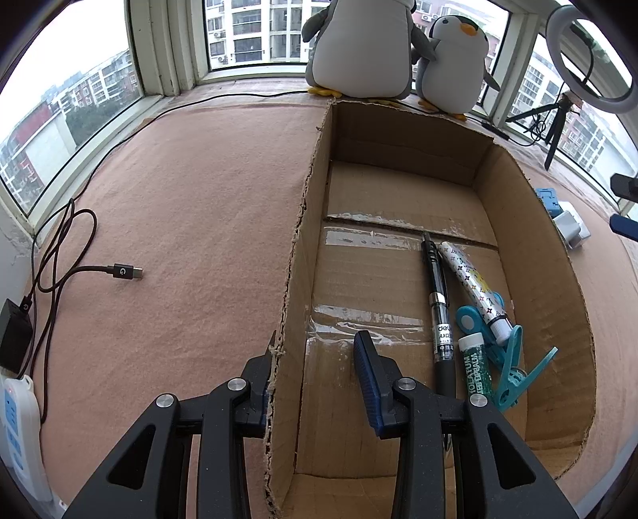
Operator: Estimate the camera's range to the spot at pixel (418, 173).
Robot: ~8.4 inches
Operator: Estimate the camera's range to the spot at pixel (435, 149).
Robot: ~7.6 inches
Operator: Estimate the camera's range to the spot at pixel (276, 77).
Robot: ~15.4 inches
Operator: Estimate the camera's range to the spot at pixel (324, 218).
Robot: ~6.9 inches
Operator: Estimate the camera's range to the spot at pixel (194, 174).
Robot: ~8.1 inches
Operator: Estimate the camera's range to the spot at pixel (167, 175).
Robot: ~8.1 inches
